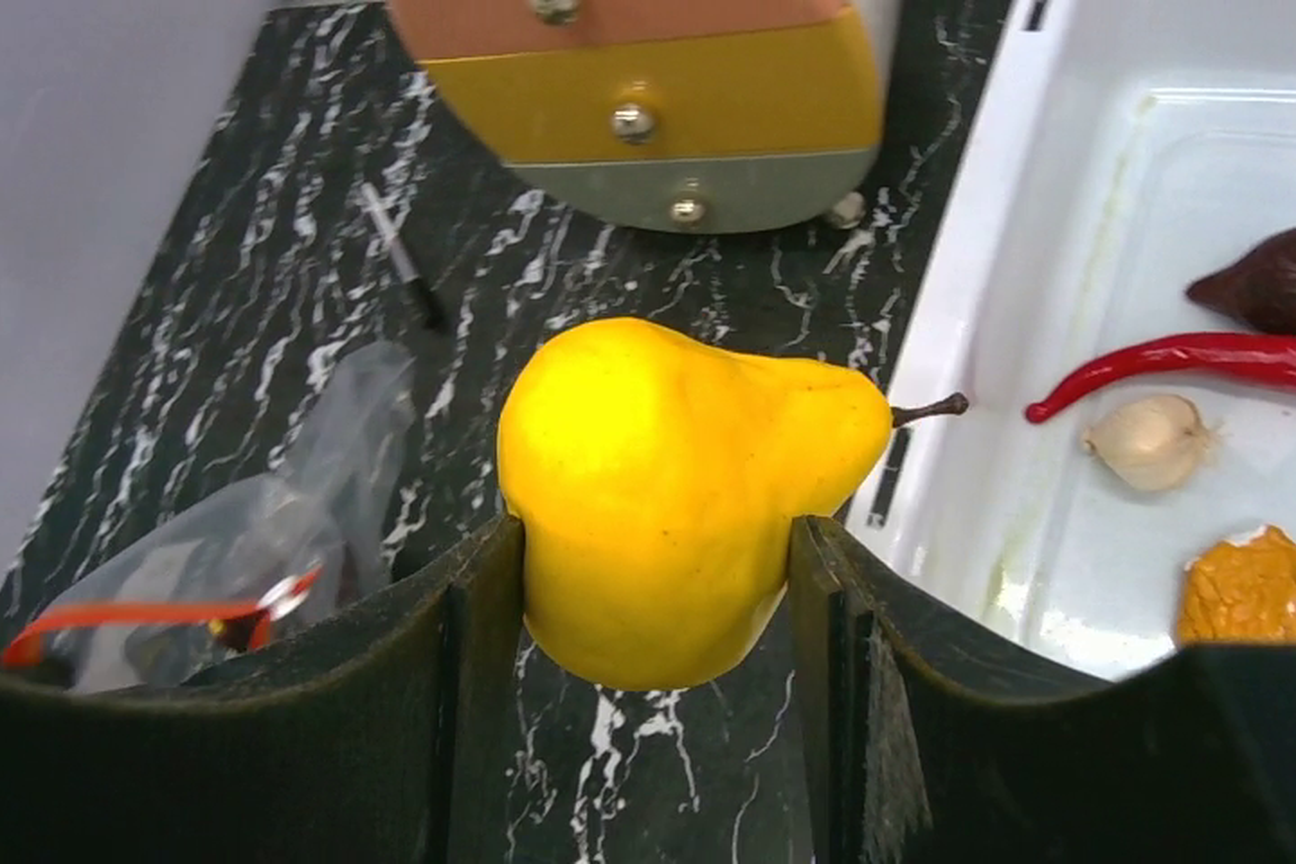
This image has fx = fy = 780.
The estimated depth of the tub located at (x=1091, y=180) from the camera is 42.1 cm.
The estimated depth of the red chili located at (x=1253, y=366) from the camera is 34.9 cm.
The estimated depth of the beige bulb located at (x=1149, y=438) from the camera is 33.8 cm.
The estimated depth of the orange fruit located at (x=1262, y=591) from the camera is 32.5 cm.
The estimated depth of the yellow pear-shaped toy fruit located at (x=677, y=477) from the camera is 13.1 cm.
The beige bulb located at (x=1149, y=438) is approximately 4.5 cm in width.
